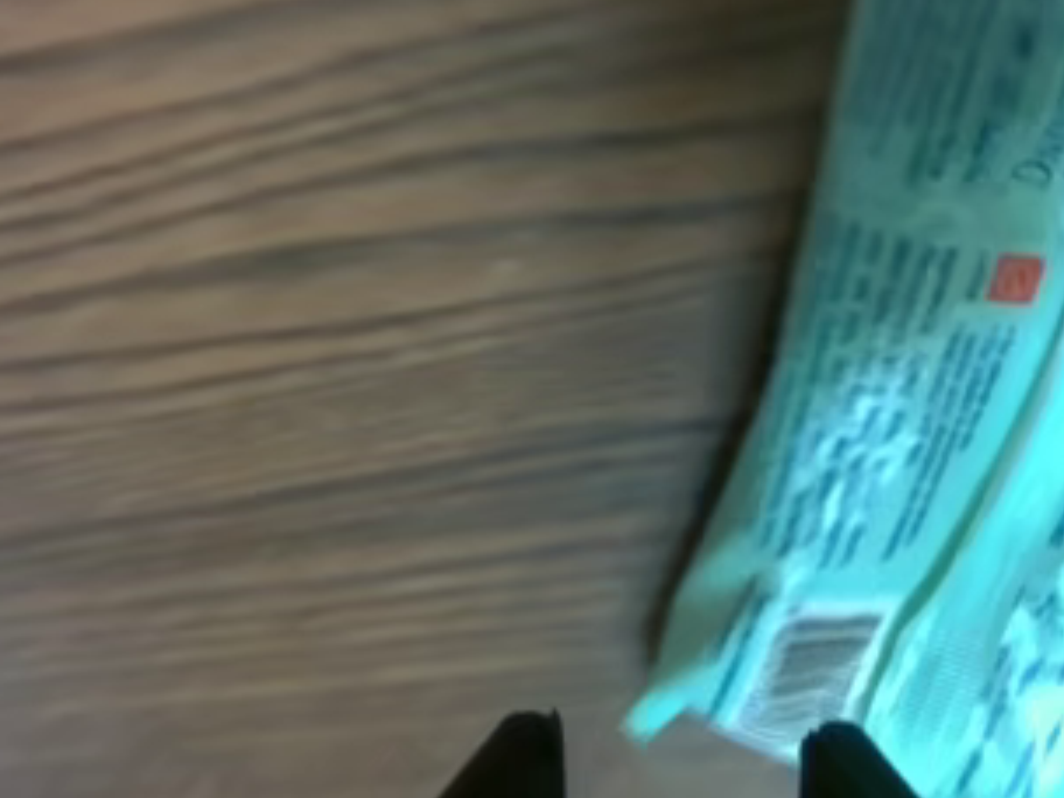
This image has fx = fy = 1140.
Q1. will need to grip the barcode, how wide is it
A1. roughly 0.012 m

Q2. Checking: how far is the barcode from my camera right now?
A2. roughly 0.156 m

